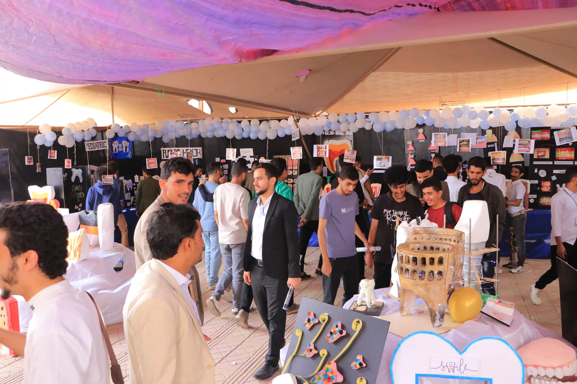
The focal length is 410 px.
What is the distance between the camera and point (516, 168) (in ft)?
20.7

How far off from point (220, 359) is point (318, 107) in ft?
13.8

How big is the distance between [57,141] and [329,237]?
648cm

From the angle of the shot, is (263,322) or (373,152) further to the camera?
(373,152)

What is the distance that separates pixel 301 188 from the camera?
593 centimetres

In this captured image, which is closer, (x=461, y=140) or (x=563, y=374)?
(x=563, y=374)

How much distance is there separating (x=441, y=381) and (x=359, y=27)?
177cm

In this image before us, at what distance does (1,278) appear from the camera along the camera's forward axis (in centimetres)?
138

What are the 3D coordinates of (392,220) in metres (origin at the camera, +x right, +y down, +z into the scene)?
(0.93, 0.26, 3.72)

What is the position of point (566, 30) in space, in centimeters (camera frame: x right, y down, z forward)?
(190, -111, 283)

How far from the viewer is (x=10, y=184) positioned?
7242 millimetres

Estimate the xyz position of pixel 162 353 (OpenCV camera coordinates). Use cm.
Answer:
(-44, 57, 145)

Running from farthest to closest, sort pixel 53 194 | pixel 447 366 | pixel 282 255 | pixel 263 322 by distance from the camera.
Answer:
1. pixel 53 194
2. pixel 263 322
3. pixel 282 255
4. pixel 447 366

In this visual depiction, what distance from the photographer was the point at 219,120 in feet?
24.5

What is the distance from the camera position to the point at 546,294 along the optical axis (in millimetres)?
5016

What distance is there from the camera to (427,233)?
204 centimetres

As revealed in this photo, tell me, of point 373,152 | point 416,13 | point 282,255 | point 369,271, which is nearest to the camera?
point 416,13

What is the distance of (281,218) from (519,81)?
3811 mm

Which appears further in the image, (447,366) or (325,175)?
(325,175)

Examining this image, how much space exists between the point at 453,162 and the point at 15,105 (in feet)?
23.1

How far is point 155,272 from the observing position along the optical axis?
1569 millimetres

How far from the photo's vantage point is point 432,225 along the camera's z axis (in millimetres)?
2289

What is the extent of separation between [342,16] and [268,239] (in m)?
1.77
